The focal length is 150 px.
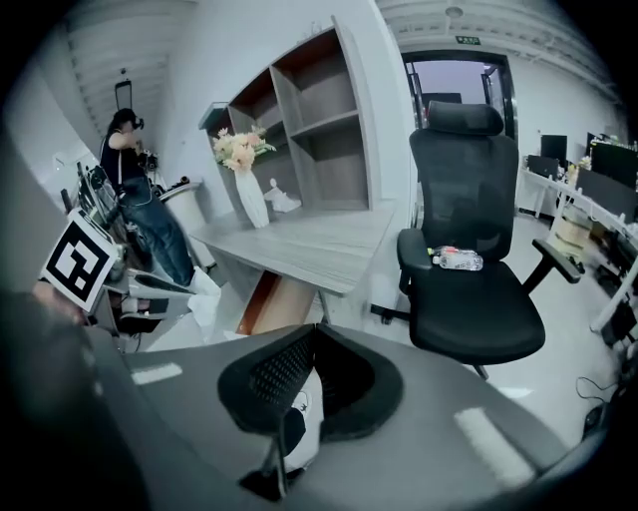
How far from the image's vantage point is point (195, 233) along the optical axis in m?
0.73

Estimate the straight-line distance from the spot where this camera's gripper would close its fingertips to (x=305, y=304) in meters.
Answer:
0.27

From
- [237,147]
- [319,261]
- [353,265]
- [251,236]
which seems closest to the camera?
[353,265]

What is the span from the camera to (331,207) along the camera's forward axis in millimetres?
531

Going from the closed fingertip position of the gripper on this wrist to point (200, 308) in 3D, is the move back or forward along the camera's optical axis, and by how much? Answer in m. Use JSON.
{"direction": "forward", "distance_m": 0.059}

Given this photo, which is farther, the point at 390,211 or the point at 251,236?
the point at 251,236

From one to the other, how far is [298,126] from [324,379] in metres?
0.65

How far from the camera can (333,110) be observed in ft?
1.33

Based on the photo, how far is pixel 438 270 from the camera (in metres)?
0.51

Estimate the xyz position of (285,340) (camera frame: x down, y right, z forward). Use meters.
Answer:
(0.053, -0.018, 0.080)

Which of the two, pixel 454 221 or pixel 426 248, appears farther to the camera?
pixel 454 221

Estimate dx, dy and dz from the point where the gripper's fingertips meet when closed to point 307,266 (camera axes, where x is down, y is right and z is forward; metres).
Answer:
(-0.024, -0.009, 0.151)

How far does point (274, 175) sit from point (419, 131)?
0.71m

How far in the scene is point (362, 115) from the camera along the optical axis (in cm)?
29.5

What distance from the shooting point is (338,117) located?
0.32 meters

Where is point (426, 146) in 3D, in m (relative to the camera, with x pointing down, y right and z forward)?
(-0.444, 0.466, 0.487)

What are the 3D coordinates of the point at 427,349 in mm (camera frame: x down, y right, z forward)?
(282, 312, 326)

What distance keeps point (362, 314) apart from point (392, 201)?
514mm

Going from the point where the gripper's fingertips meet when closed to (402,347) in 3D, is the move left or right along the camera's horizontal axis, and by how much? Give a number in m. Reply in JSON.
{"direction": "right", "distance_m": 0.053}

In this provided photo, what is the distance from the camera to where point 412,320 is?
1.264 feet

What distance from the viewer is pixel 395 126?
352mm

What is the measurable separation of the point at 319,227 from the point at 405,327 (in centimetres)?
78.8

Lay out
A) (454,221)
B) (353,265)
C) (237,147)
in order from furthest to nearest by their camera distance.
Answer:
1. (454,221)
2. (237,147)
3. (353,265)

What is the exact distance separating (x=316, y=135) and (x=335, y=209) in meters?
0.29

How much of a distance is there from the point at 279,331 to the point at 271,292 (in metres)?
0.36

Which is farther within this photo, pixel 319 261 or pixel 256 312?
pixel 256 312

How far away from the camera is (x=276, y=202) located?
613 mm
